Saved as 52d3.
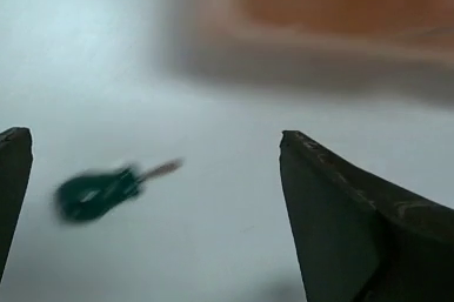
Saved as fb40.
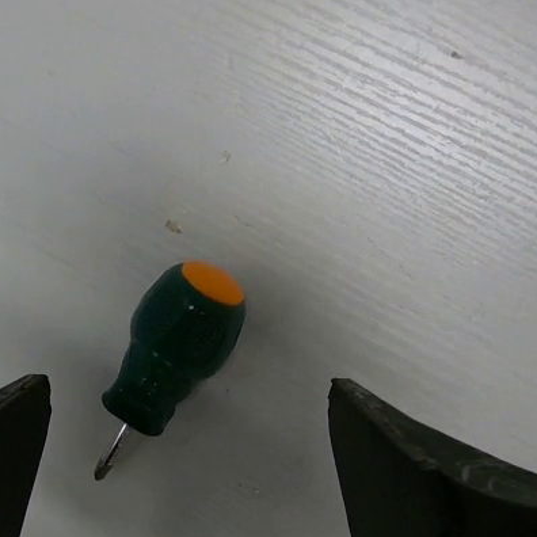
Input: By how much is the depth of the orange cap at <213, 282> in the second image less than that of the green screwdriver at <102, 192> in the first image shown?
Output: 7.0 inches
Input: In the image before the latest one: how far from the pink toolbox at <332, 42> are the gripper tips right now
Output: 12.6 inches
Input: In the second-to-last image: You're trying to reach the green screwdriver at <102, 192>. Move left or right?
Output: Left
